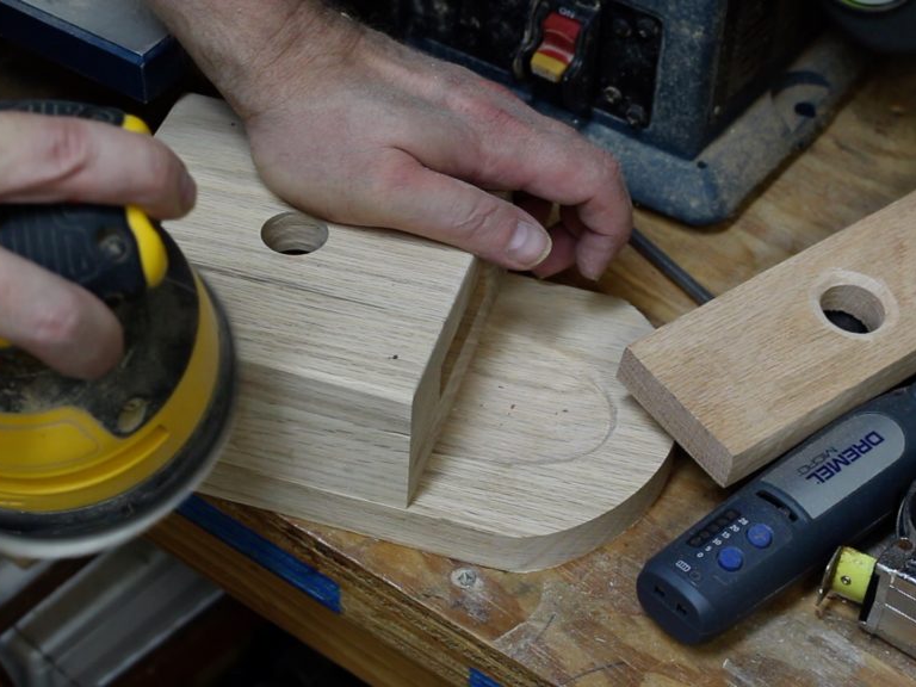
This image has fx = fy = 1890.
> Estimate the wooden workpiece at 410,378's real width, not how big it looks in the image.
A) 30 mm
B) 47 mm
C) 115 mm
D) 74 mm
C)
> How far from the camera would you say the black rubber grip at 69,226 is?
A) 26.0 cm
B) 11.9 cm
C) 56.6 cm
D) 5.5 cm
C)
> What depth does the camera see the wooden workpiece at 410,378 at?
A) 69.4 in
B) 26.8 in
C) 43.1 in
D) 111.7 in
B)
